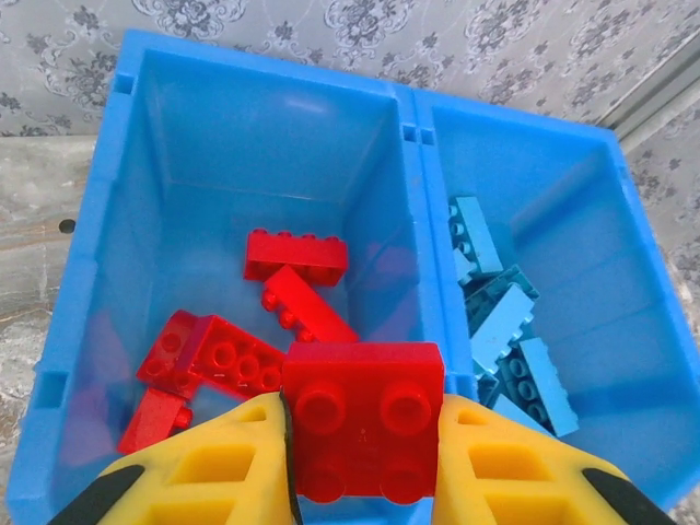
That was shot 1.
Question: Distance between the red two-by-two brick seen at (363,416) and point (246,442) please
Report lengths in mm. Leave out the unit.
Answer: 24

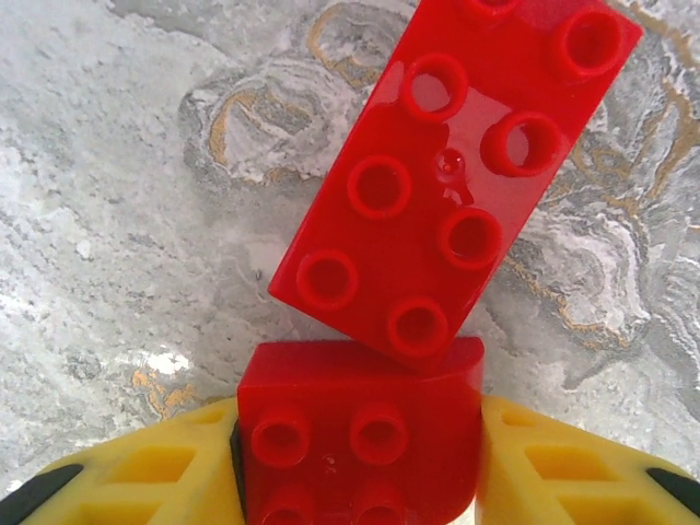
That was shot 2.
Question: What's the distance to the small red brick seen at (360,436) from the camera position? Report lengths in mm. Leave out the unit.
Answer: 75

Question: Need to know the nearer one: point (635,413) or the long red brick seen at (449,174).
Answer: long red brick seen at (449,174)

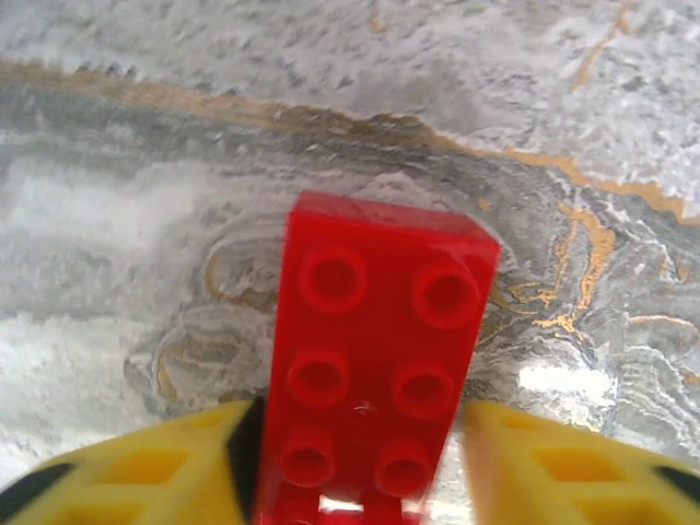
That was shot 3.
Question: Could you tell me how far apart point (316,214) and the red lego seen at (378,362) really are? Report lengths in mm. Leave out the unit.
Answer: 24

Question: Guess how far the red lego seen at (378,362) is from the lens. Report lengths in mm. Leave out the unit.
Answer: 66

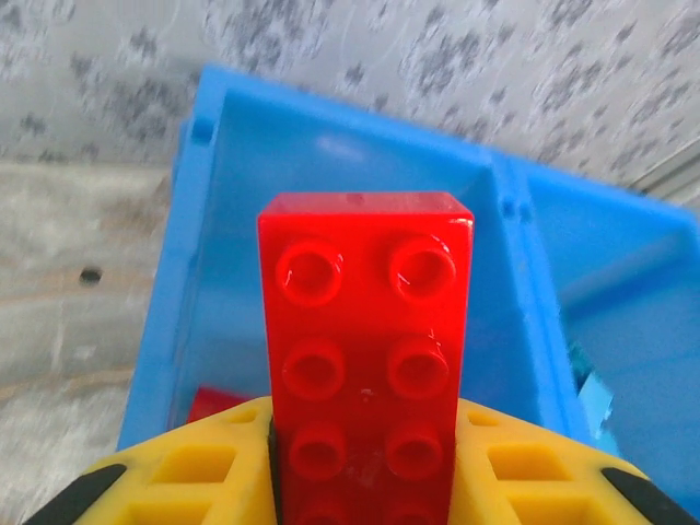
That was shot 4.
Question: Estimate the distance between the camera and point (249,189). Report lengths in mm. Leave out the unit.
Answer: 225

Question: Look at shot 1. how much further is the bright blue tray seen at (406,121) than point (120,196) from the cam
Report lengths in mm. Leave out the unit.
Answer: 55

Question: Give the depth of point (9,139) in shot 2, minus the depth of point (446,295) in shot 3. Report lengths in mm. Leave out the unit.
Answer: 20

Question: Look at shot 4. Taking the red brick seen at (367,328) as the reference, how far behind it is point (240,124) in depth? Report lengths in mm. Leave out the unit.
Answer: 122

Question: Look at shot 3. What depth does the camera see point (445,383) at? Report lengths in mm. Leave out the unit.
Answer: 66

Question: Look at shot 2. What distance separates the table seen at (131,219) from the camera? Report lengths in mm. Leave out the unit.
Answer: 86

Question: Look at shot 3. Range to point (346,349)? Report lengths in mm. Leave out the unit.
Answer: 65

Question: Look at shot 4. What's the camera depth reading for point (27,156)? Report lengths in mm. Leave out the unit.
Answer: 251

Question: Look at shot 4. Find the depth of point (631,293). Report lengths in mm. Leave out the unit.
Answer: 295

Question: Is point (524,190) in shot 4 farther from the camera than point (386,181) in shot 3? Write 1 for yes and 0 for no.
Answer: 1

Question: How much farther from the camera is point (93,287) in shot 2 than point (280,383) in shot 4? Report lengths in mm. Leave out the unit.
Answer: 21

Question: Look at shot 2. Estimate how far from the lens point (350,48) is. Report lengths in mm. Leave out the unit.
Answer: 81

